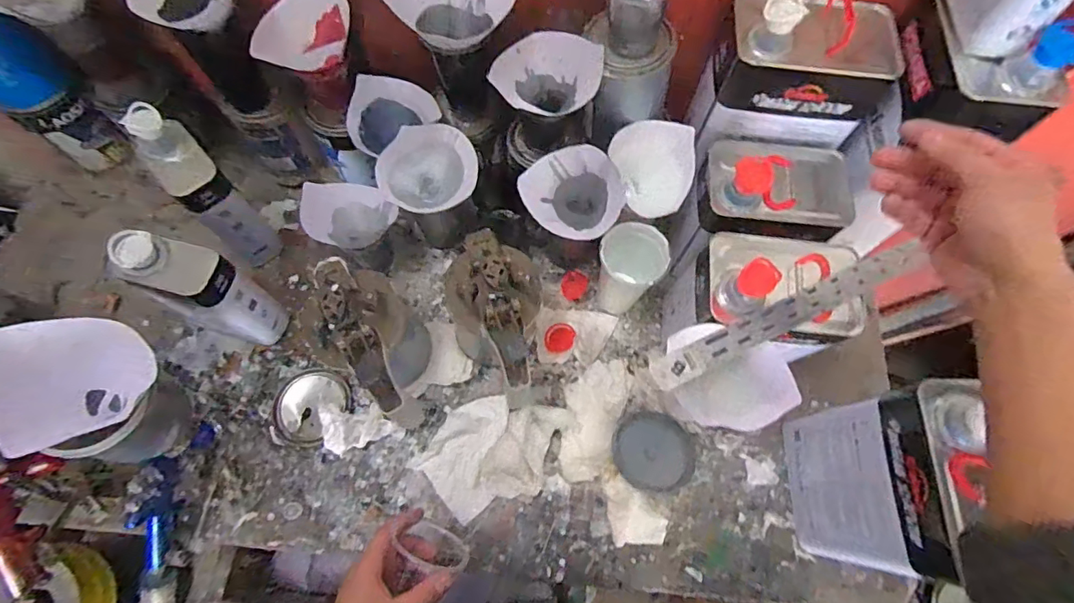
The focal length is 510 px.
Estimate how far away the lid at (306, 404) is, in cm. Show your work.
Edge pixels: (272, 406), (351, 406)
True size ≈ 10.3 cm
Size in the image = 351 − 272 = 79 px
Distance = focal length × true size ÷ size in the image = 510 × 10.3 ÷ 79 = 66.5 cm
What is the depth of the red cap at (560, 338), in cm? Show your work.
Edge pixels: (543, 338), (575, 338)
True size ≈ 4.4 cm
Size in the image = 575 − 543 = 32 px
Distance = focal length × true size ÷ size in the image = 510 × 4.4 ÷ 32 = 70.1 cm
